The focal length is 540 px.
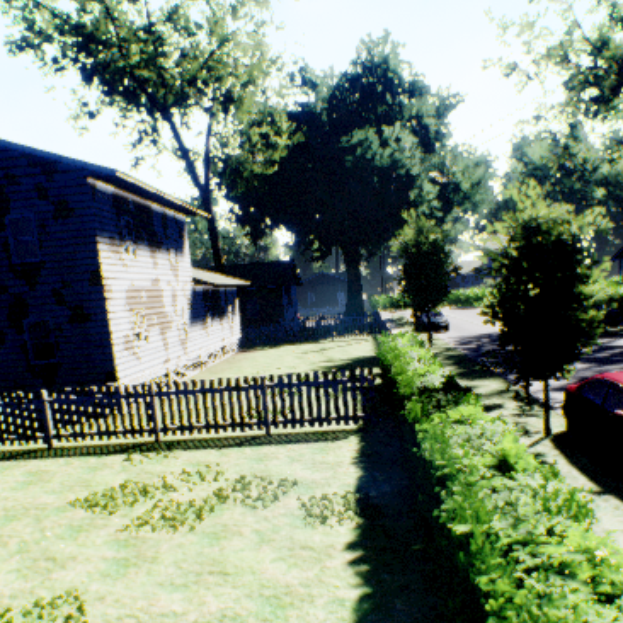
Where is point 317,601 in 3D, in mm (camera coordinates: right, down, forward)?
(70, 3577, 6254)

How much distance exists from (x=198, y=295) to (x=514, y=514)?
2655cm

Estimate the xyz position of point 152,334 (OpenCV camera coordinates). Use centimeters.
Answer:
(-659, 109, 2279)

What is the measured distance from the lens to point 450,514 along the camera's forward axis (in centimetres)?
492

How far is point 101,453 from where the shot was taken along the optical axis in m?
14.1

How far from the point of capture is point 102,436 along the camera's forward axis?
15188 mm

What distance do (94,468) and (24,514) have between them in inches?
106

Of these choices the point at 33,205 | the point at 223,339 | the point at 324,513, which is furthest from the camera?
the point at 223,339

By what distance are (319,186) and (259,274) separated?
1022 cm

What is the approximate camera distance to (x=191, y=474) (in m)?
11.7

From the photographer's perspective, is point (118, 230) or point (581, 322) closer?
point (581, 322)

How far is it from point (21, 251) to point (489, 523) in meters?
23.4

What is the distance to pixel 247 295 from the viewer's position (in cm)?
4600

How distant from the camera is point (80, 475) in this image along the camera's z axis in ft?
40.3

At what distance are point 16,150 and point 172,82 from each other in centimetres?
2453

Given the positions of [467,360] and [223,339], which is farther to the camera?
[223,339]

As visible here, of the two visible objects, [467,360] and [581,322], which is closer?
[581,322]

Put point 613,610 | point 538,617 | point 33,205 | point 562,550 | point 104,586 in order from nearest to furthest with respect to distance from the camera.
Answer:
point 613,610 → point 538,617 → point 562,550 → point 104,586 → point 33,205

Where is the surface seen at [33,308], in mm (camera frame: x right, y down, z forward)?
(-9694, 42, 19369)

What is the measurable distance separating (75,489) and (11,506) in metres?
1.23

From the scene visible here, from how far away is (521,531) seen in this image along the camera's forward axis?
163 inches

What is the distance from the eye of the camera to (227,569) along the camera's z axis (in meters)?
7.27

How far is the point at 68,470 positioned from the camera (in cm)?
1279
